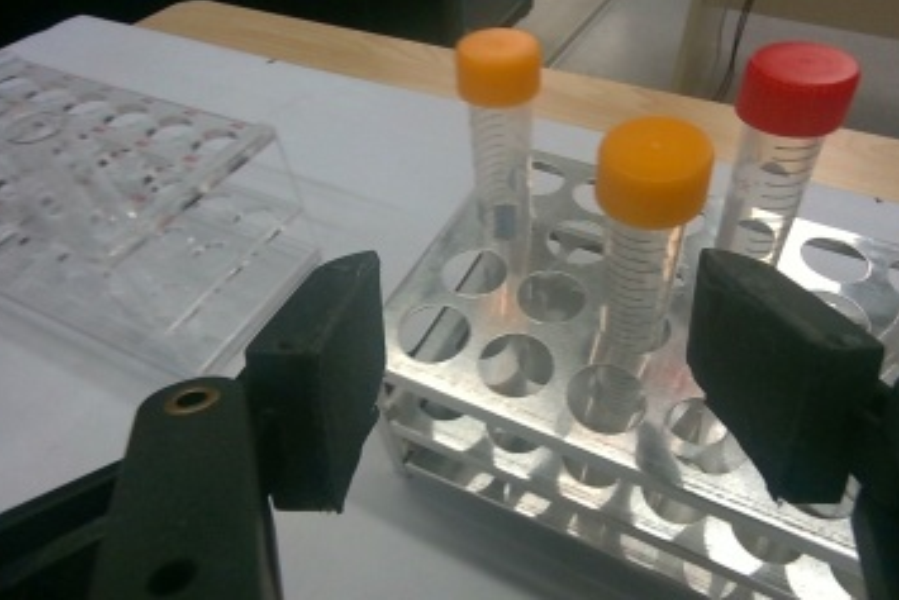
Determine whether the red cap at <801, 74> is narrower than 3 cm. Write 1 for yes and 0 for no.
1

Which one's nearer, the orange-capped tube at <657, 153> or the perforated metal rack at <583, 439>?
The orange-capped tube sits closer.

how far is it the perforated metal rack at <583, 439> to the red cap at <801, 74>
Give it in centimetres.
Close to 8.6 cm.

